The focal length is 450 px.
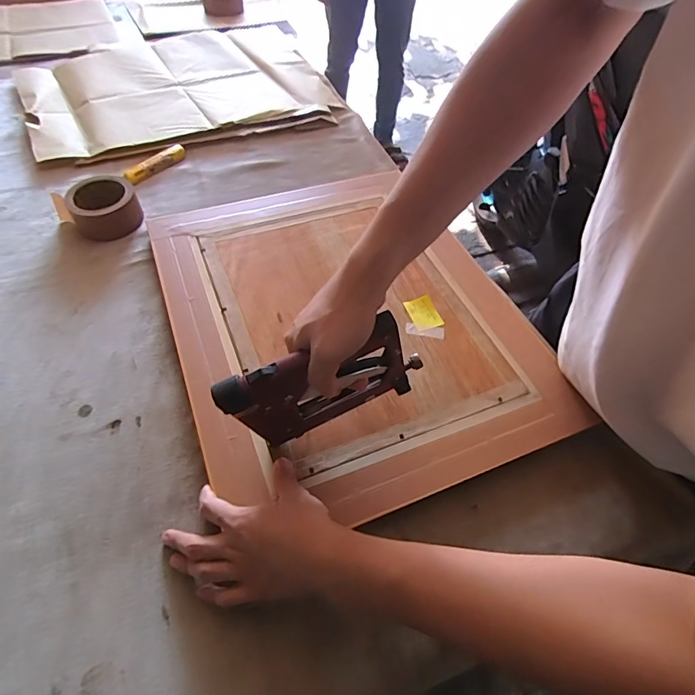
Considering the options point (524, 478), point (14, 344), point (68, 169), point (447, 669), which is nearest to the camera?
point (447, 669)

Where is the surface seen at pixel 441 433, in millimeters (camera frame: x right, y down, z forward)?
(103, 94, 491)

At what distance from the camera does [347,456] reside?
46.9 centimetres

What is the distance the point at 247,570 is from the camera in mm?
379

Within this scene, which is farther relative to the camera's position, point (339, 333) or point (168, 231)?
point (168, 231)

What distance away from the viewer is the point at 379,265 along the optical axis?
344 millimetres

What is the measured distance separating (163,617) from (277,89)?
967mm

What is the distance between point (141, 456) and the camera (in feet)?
1.562

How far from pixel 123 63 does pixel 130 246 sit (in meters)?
0.603

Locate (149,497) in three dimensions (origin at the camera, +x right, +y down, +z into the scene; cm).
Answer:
(-20.0, 15.1, 45.2)

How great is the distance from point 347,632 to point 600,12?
498mm

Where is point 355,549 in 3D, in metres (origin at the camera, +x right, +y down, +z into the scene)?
(0.006, 0.153, 0.339)

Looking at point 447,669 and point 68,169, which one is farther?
point 68,169

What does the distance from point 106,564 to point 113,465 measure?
9.7cm

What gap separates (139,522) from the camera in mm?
438

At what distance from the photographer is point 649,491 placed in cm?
47.8

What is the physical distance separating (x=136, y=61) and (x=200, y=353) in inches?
33.61

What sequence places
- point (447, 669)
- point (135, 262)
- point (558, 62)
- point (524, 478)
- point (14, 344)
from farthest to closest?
point (135, 262) → point (14, 344) → point (524, 478) → point (447, 669) → point (558, 62)

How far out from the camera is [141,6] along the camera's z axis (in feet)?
4.204

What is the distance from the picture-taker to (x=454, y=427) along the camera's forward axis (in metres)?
0.496

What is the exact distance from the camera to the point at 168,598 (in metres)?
0.400

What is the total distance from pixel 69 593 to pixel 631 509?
54.8cm

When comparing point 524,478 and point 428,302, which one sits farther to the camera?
point 428,302
